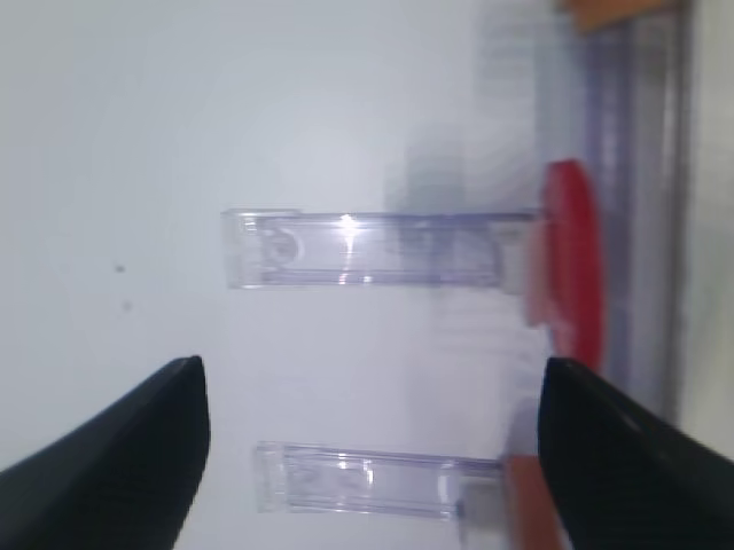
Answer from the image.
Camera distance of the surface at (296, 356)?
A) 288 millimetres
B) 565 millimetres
A
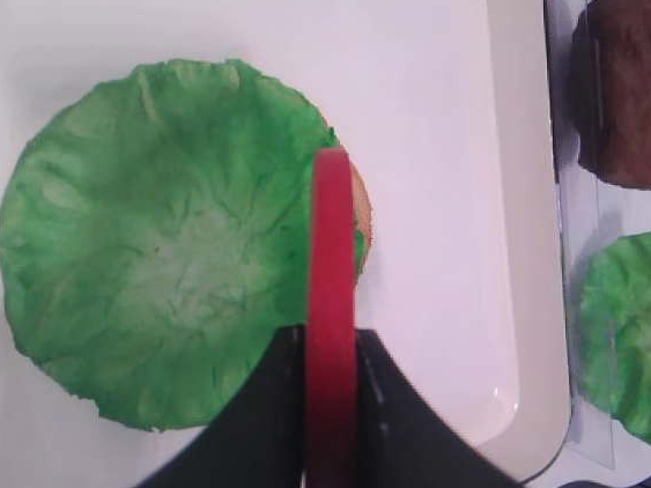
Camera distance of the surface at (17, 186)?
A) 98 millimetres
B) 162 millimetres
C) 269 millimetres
B
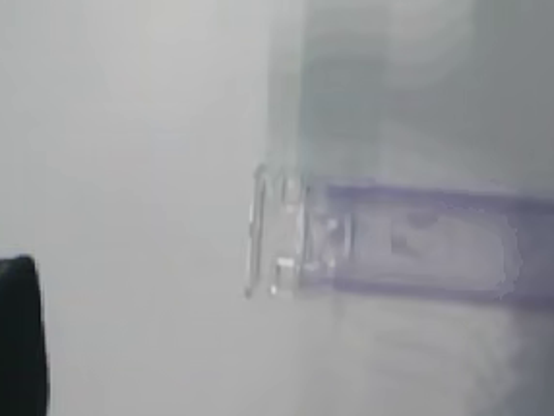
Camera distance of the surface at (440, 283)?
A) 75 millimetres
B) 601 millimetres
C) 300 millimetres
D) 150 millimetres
C
